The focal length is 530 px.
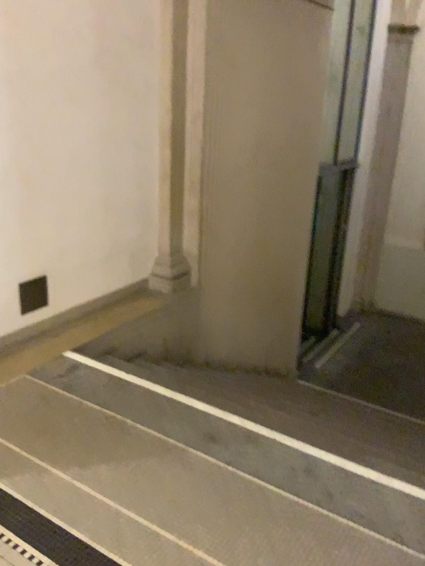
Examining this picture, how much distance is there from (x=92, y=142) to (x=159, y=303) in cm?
128

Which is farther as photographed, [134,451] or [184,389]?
[184,389]

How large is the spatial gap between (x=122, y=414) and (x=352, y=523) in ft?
3.79

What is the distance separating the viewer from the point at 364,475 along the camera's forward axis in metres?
2.25

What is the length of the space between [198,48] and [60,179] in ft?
4.64

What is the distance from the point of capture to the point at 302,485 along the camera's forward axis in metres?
2.18

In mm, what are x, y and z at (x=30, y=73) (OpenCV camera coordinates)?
(-1002, -1155, 2882)

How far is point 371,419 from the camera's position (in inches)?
160

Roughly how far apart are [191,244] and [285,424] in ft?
5.90

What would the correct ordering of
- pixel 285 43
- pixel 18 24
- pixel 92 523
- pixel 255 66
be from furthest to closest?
pixel 285 43
pixel 255 66
pixel 18 24
pixel 92 523

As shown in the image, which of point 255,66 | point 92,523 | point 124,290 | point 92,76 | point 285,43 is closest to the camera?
point 92,523

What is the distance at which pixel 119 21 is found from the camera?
3.36 metres

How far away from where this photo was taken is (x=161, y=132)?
3.91m

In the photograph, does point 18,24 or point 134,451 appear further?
point 18,24

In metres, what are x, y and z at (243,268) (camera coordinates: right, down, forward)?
(0.29, -0.13, 4.93)

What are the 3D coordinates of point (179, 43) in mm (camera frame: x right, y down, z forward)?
(-239, -1709, 3734)

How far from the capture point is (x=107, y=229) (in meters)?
3.71

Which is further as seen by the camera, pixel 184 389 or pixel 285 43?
pixel 285 43

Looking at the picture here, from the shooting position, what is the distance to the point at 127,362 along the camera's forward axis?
360cm

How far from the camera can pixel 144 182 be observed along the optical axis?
3950 millimetres

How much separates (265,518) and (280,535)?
0.09m

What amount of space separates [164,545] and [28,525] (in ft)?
1.64

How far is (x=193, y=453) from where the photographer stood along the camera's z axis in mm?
2334
